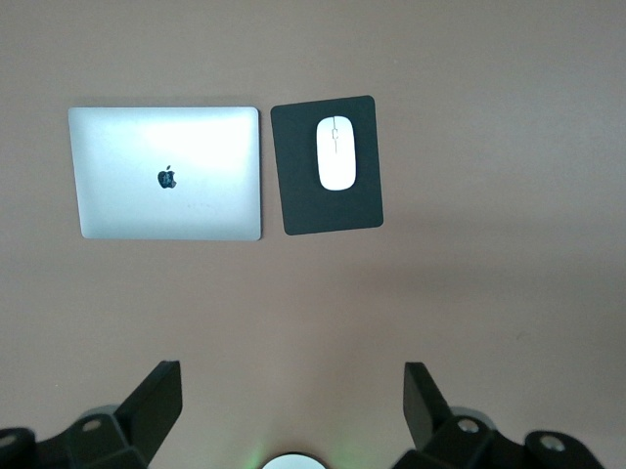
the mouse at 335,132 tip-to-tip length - 0.11m
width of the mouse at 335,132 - 0.06m
